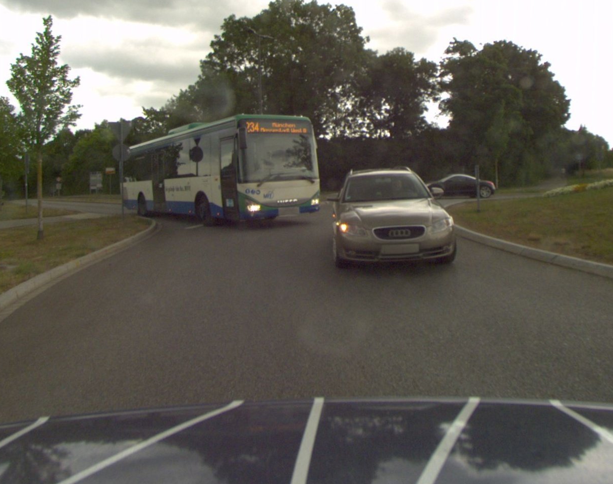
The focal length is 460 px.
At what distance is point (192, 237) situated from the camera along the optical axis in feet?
40.1

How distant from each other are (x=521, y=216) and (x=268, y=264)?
6.87 metres

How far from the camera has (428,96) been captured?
42.9m

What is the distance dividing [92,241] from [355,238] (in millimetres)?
7912

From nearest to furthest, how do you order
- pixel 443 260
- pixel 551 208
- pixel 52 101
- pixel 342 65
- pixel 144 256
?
pixel 443 260 < pixel 144 256 < pixel 52 101 < pixel 551 208 < pixel 342 65

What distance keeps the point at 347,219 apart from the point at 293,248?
106 inches

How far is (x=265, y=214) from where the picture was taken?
11.7 meters

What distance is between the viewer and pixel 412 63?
40804 millimetres

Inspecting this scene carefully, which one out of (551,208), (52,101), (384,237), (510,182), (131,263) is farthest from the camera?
(510,182)

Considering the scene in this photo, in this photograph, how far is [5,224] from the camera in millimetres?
18923

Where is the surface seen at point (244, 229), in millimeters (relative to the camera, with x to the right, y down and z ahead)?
(-1742, -425, 13431)

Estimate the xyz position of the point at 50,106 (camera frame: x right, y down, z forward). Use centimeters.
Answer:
(-600, -319, 1059)

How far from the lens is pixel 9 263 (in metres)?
9.31

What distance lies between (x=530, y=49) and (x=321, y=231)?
41.4 m

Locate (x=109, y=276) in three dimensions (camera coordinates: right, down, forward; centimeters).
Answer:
(-327, 53, 797)

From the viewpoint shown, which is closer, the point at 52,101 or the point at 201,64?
the point at 52,101

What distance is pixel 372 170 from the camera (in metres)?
37.3

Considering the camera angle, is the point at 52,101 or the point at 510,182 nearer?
the point at 52,101

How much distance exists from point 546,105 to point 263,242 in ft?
134

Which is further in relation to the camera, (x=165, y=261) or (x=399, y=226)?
(x=165, y=261)

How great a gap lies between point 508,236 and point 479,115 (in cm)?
2865

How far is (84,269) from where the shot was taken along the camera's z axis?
848cm

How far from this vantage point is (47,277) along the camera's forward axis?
7678 mm
